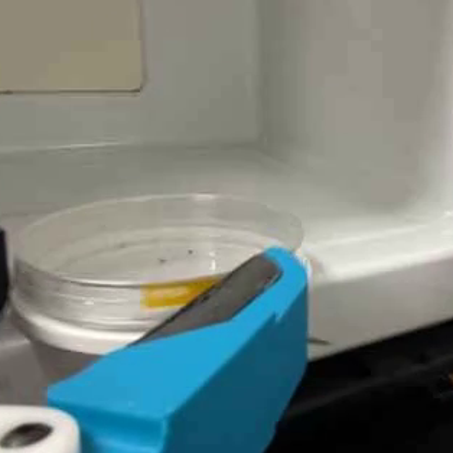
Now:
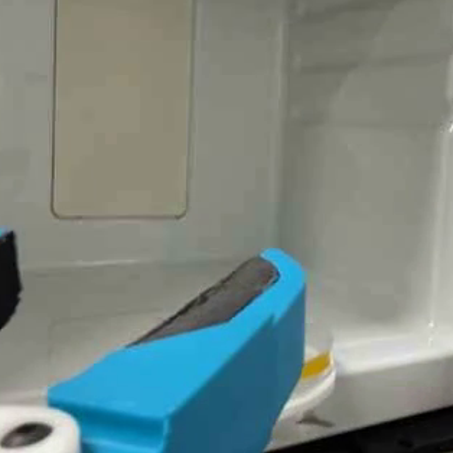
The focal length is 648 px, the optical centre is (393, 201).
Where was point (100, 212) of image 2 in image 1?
[35, 87]
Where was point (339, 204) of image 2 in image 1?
[329, 68]
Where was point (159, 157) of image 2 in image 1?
[102, 16]
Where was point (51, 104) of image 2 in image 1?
out of view
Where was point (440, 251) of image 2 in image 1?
out of view
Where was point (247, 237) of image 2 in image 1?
[222, 116]
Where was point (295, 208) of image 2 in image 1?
[276, 78]
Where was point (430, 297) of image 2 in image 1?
[447, 178]
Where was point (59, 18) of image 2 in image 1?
out of view
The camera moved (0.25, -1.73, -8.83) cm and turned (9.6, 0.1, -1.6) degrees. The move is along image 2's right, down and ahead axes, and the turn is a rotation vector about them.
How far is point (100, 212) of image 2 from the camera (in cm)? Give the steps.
Same point in image 1: (35, 87)
Lens distortion: small
Without the rotation = (35, 87) rotated by (-9.6, -0.1, 1.6) degrees = (41, 187)
Disparity in x = 41 − 100 = -59 px
Pixels from centre = 41 − 393 = -352 px
Depth = (focal length × move right − pixels from centre × move ahead) / disparity = (648 × 0.25 − (-352) × (-8.83)) / (-59) = (162 − 3108.16) / (-59) = -2946.16 / (-59) = 49.9 cm
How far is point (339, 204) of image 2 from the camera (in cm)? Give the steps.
Same point in image 1: (329, 68)
Lens distortion: small
Without the rotation = (329, 68) rotated by (-9.6, -0.1, 1.6) degrees = (331, 177)
Disparity in y = 177 − 204 = -27 px
Pixels from centre = 177 − 201 = -24 px
Depth = (focal length × move down − pixels from centre × move ahead) / disparity = (648 × (-1.73) − (-24) × (-8.83)) / (-27) = (-1121.04 − 211.92) / (-27) = -1332.96 / (-27) = 49.4 cm
